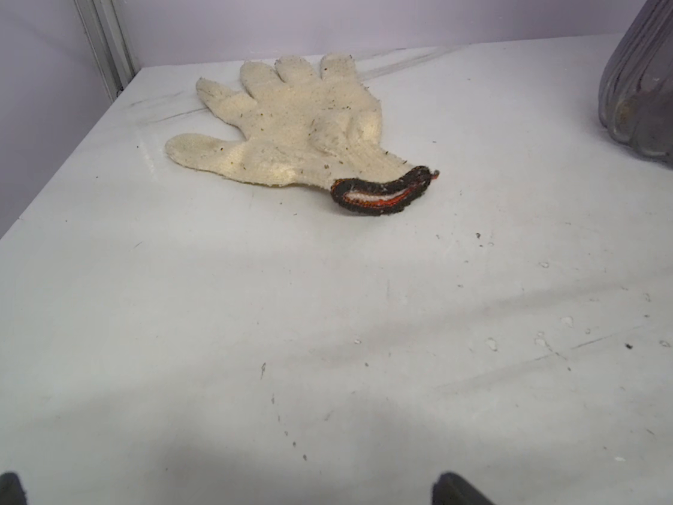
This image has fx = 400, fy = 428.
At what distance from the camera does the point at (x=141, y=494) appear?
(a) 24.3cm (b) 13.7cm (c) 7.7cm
(b) 13.7cm
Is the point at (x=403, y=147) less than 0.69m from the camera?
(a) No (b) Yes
(b) Yes
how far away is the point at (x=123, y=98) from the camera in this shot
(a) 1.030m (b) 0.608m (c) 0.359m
(c) 0.359m
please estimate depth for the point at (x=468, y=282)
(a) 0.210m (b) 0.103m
(a) 0.210m
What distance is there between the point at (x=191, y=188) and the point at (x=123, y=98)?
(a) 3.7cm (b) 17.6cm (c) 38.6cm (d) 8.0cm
(b) 17.6cm
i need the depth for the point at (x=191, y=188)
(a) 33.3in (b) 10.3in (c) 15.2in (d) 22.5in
(b) 10.3in
